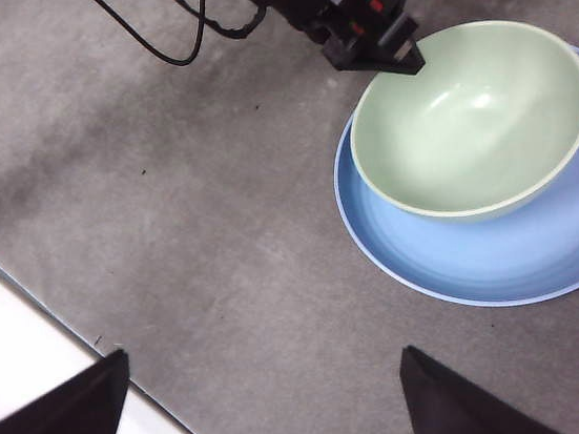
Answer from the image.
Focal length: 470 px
Relative to where the gripper currently aims, the green bowl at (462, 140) lies 146 millimetres right and 20 millimetres up.
Measured against the claw, the blue plate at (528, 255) lies right.
The fingertips would draw level with the green bowl after a forward move of 253 millimetres.
Ignoring sideways offset, the blue plate is ahead of the fingertips along the gripper's axis by 185 millimetres.
